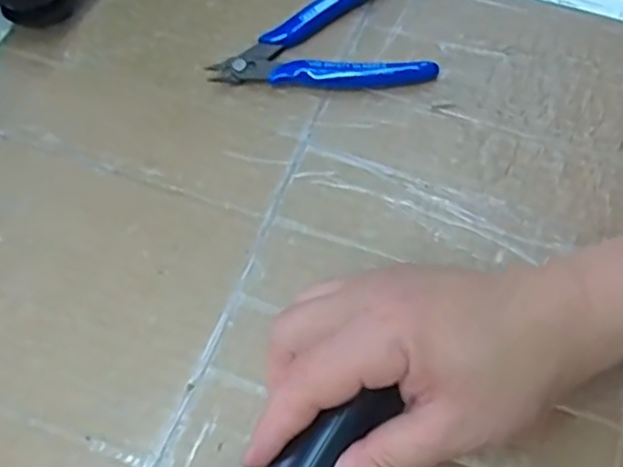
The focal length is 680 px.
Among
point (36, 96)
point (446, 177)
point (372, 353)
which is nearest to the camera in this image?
point (372, 353)

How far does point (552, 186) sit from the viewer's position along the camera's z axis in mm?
341

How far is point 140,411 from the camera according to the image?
1.049 feet

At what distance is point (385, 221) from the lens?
34.6 centimetres

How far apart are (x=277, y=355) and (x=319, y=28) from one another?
8.05 inches

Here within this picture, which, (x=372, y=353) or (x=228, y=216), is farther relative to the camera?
(x=228, y=216)

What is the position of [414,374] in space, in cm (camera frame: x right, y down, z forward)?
(3.8, 5.2, 24.8)

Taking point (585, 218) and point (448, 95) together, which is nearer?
point (585, 218)

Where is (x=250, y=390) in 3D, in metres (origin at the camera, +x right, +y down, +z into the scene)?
(-0.028, 0.073, 0.318)

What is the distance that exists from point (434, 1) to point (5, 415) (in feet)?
1.033

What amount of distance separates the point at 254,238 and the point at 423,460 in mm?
148

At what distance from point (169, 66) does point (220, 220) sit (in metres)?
0.104

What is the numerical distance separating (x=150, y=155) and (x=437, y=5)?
187 millimetres

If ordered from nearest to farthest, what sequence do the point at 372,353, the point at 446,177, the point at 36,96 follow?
the point at 372,353 → the point at 446,177 → the point at 36,96

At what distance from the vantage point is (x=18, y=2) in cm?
38.9

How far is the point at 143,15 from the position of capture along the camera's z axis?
16.35 inches

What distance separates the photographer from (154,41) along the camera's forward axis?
0.408 metres

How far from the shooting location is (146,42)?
40.8 centimetres

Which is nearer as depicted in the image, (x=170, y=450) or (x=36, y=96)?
(x=170, y=450)

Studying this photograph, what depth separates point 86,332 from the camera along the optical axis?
0.337 metres

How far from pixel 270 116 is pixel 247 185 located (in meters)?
0.045

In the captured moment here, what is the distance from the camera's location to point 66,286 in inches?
13.73

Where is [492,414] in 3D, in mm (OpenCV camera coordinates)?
(66, 67, 244)
